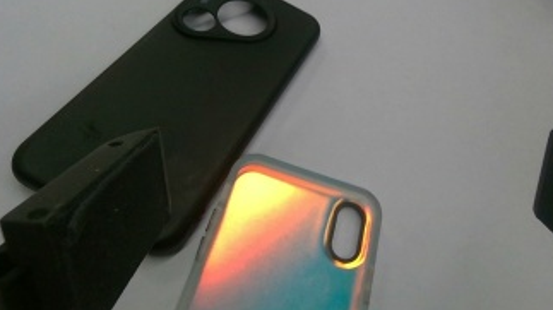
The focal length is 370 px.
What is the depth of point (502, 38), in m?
0.293
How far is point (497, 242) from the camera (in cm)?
19.9
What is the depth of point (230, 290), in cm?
15.3
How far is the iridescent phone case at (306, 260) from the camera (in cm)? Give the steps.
True span ≈ 7.9 cm
Endpoints: (201, 245), (373, 271)
Span in pixels = sqrt((373 - 201)^2 + (271 - 245)^2) = 174 px
Distance from the camera = focal length * true span / span in pixels = 370 * 7.9 / 174 = 16.8 cm
